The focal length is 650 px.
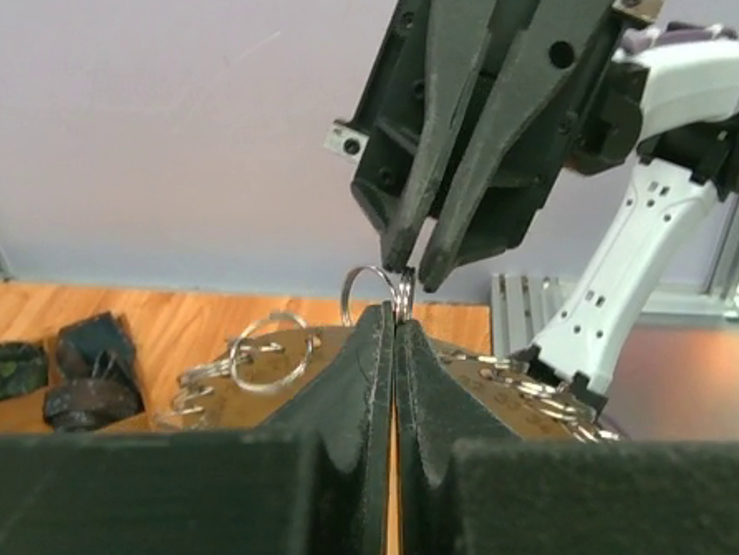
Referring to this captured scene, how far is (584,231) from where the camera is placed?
0.823 meters

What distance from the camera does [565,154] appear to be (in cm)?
20.6

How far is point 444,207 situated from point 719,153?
42.3 cm

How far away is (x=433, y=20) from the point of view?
178 mm

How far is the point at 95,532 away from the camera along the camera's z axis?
0.033 m

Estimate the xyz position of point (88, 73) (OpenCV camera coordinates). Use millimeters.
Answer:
(-334, -243, 770)

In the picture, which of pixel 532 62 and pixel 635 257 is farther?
pixel 635 257

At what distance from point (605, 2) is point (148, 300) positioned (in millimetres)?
781

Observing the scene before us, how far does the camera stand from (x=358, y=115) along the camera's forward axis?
222mm

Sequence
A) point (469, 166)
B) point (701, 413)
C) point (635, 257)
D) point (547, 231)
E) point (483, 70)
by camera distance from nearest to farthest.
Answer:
point (469, 166) < point (483, 70) < point (635, 257) < point (701, 413) < point (547, 231)

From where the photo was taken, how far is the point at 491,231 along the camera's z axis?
207mm

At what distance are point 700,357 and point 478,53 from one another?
690 millimetres

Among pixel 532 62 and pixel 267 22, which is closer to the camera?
pixel 532 62

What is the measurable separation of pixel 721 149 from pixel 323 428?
0.499m

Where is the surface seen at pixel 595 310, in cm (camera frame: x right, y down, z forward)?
(18.4, 2.7, 52.2)

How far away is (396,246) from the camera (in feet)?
0.497

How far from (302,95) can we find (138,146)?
22.9 cm

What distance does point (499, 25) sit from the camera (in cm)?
18.0

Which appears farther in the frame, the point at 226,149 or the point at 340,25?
the point at 226,149

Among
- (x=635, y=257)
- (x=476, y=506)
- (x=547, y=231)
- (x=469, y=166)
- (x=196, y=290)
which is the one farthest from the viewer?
(x=196, y=290)

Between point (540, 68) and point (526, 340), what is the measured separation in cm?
63.7

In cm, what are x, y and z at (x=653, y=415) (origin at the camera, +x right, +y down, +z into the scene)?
(30.3, 14.6, 68.2)

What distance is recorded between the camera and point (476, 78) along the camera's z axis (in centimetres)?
17.4
